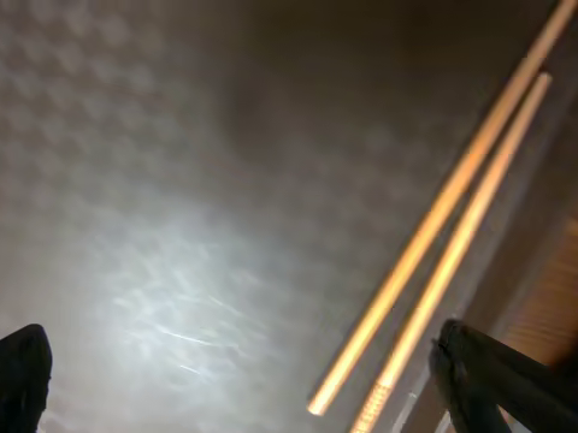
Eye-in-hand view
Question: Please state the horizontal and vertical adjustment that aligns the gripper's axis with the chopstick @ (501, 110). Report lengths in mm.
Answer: Right by 124mm and up by 41mm.

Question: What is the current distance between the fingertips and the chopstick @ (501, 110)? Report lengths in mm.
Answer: About 173mm.

